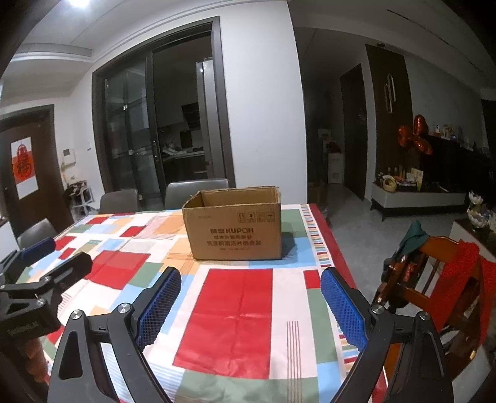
Before I do anything, I need to know how wide the brown cardboard box is. I need it in cm. Return JSON.
=> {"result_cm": 23.1}
